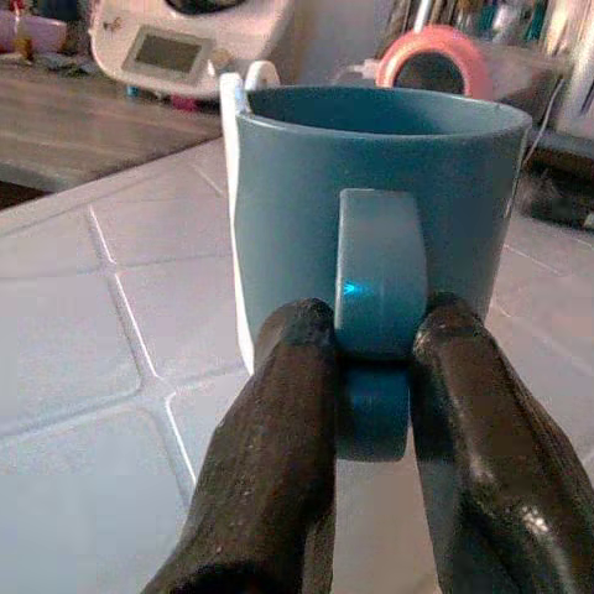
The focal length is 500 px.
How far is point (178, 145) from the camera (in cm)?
52.7
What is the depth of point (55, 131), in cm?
51.2
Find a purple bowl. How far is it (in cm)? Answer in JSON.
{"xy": [46, 31], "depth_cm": 86.9}
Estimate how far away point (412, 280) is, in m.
0.09
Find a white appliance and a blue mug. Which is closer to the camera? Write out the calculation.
White appliance: pixel (156, 46), depth ≈ 69.7 cm
Blue mug: pixel (371, 194), depth ≈ 10.4 cm
Depths: 10.4 < 69.7
Closer: blue mug
